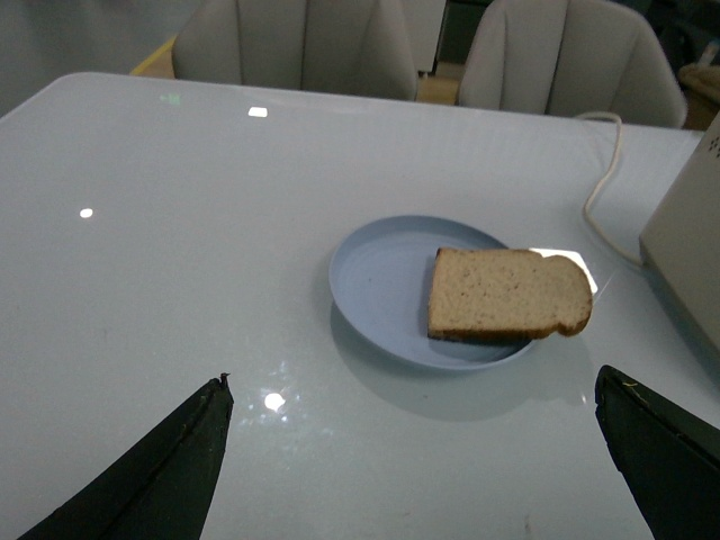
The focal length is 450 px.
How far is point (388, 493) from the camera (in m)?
0.290
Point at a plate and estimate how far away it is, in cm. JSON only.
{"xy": [384, 263], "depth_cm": 45.2}
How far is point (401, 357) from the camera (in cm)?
34.1
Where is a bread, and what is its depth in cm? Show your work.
Pixel: (491, 295)
Opposite edges: (431, 294), (590, 298)
Size in pixels = sqrt((590 - 431)^2 + (298 - 294)^2) = 159 px
Actual size ≈ 13.1 cm
Depth = focal length * actual size / size in pixels = 450 * 13.1 / 159 = 37.1 cm
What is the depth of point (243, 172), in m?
0.570
